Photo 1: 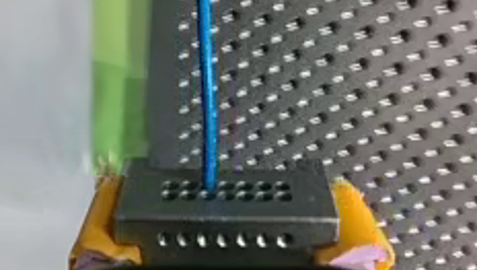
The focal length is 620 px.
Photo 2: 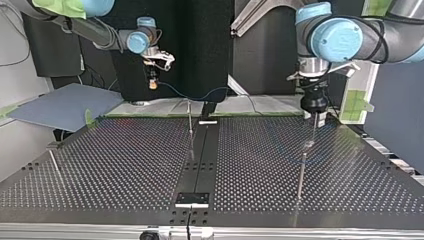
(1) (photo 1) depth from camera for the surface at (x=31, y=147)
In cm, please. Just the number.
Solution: 48.6
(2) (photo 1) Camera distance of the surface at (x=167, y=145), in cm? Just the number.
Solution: 43.8
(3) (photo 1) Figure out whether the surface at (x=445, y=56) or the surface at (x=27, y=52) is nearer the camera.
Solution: surface at (x=445, y=56)
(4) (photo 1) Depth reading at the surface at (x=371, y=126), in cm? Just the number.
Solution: 38.5
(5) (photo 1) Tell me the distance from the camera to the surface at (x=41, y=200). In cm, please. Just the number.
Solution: 51.0
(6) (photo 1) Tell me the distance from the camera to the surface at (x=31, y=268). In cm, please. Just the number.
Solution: 55.7
